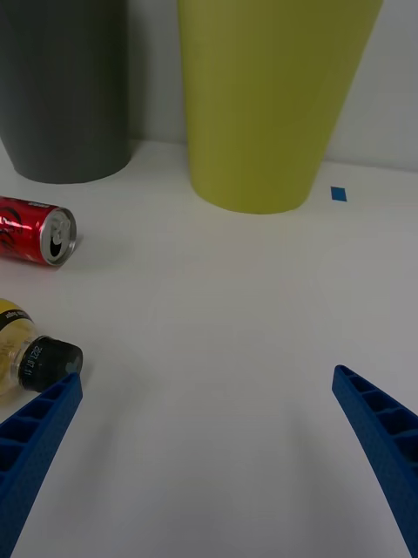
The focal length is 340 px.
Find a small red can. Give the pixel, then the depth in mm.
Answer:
(36,229), 279 mm

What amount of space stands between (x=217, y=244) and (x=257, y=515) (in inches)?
9.29

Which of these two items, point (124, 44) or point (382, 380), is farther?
point (124, 44)

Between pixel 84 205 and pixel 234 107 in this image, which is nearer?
pixel 234 107

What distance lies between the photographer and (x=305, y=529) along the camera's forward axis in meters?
0.175

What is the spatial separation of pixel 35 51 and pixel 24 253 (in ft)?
0.652

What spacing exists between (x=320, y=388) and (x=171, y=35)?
46.9cm

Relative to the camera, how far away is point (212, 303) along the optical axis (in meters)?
0.289

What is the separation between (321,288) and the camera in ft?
1.020

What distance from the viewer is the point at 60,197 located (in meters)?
0.405

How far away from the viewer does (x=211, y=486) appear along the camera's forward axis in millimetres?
187

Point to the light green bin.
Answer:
(270, 97)

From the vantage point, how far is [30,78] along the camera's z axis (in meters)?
0.339

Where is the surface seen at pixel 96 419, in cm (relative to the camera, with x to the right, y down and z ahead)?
(-6.9, 8.7, 21.1)

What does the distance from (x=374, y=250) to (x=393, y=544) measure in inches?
10.32

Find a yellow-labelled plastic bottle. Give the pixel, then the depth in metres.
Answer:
(30,357), 0.187 metres

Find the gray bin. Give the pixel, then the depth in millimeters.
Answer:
[65,87], 355 millimeters

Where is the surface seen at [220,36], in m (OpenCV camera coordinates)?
(0.011, -0.203, 0.282)

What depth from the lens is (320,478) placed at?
0.634 ft

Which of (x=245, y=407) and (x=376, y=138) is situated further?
(x=376, y=138)

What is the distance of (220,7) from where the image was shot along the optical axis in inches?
10.56
